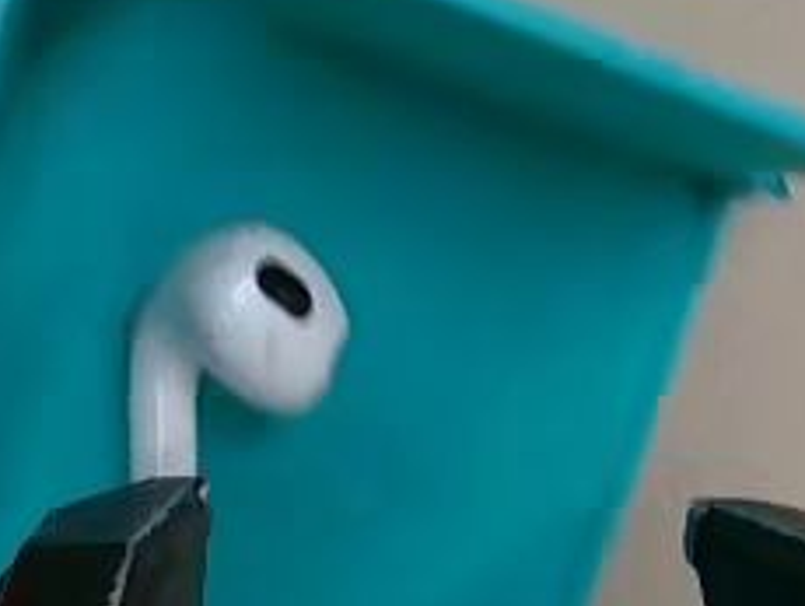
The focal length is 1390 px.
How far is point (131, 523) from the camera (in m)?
0.09
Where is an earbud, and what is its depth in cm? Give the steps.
Pixel: (222, 331)
Edge pixels: (127, 395), (330, 284)
Span in the image = sqrt((330 - 127)**2 + (395 - 284)**2) = 231 px
Real span ~ 2.1 cm
Depth = focal length * real span / span in the image = 1390 * 2.1 / 231 = 12.6 cm
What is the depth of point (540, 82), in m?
0.12
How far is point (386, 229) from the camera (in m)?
0.13
